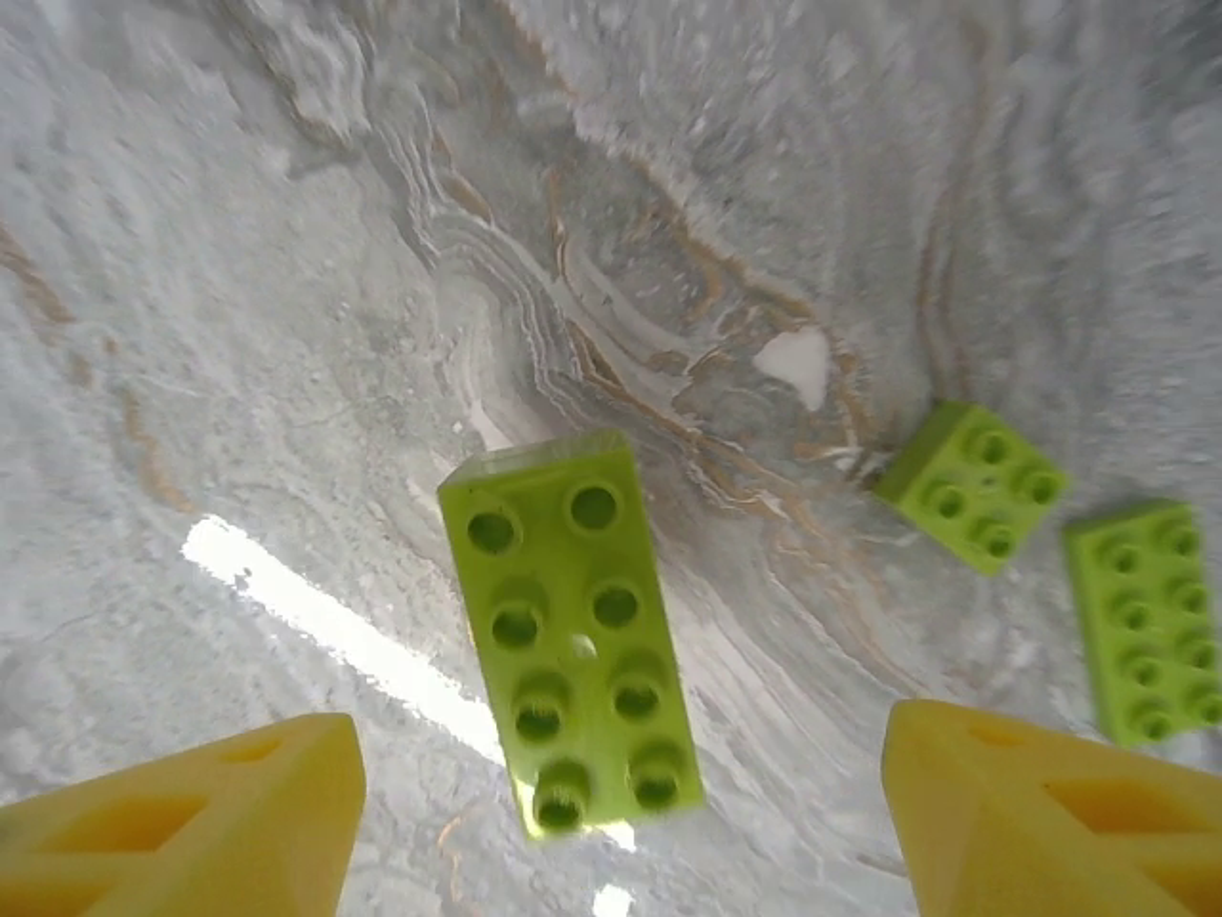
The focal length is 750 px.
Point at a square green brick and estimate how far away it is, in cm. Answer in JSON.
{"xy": [970, 484], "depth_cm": 18.0}
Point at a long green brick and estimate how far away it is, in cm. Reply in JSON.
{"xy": [569, 631], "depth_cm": 11.9}
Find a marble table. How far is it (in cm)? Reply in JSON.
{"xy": [230, 344], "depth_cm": 18.6}
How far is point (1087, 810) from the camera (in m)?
0.07
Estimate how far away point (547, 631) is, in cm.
11.8
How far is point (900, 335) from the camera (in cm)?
19.3
